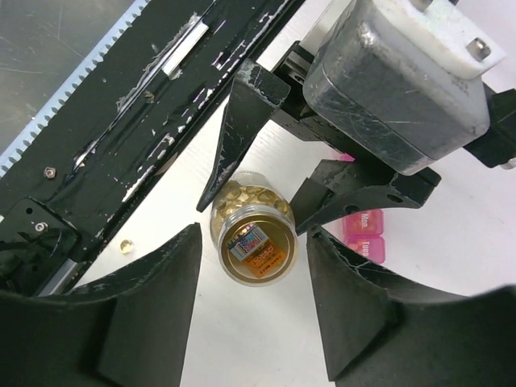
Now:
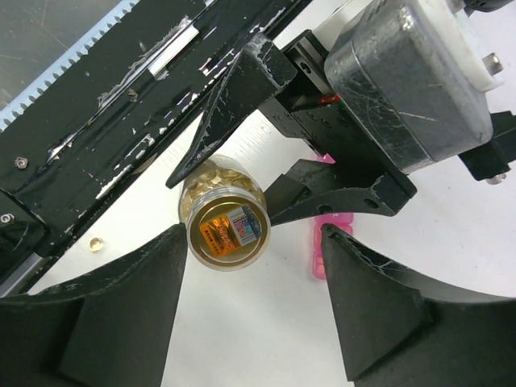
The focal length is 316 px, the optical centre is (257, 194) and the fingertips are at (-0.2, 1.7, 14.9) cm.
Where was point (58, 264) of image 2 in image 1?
[92, 269]
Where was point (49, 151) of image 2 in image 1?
[75, 159]
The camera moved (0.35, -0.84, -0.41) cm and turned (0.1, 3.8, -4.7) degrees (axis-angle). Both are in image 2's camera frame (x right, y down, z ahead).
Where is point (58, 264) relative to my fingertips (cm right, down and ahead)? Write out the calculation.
In image 1: (92, 269)
Lens distortion: small
With the camera's turn undone = (92, 269) rotated by (-0.1, -3.8, 4.7) degrees = (58, 257)
Disparity in y = 257 - 264 = -7 px, too small to triangulate
Estimated depth ~ 31.0 cm
Right of the camera ~ -19.8 cm
Down from the camera ~ 7.0 cm
Offset = (right, down, depth) - fingertips = (-19.8, 7.0, 31.0) - (-0.2, 1.7, 14.9) = (-19.6, 5.3, 16.1) cm
If I closed now, would that point be between the fingertips? no
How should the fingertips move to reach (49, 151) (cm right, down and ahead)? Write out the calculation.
In image 1: (75, 159)
Lens distortion: small
With the camera's turn undone = (75, 159) rotated by (-0.1, -3.8, 4.7) degrees = (50, 142)
Disparity in y = 142 - 151 = -9 px, too small to triangulate
Estimated depth ~ 30.8 cm
Right of the camera ~ -20.6 cm
Down from the camera ~ -4.2 cm
Offset = (right, down, depth) - fingertips = (-20.6, -4.2, 30.8) - (-0.2, 1.7, 14.9) = (-20.4, -5.9, 15.9) cm
If I closed now, would that point be between the fingertips? no
